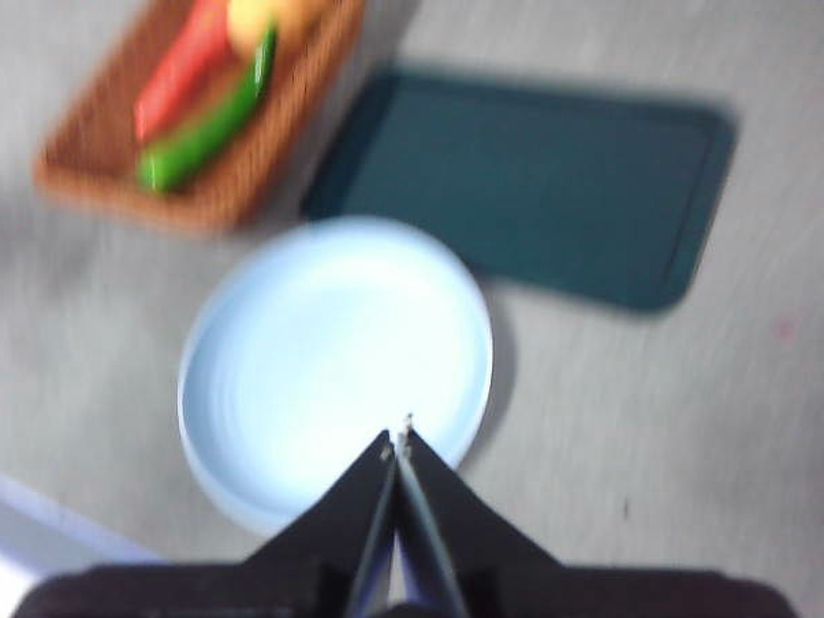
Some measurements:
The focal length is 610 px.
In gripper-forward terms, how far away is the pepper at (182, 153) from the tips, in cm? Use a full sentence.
For the fingertips to be even with the pepper at (182, 153), the arm must advance 37.2 centimeters.

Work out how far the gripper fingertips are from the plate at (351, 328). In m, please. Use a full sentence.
The separation between the fingertips and the plate at (351, 328) measures 0.275 meters.

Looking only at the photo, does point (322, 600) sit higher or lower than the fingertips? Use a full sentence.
In the photo, point (322, 600) appears lower than the fingertips.

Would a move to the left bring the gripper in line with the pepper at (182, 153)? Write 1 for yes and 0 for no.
1

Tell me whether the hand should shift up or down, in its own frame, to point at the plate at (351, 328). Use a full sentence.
To aim directly at the plate at (351, 328), the end effector must shift, in its own frame, down.

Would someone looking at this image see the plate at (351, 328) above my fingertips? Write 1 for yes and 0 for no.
1.

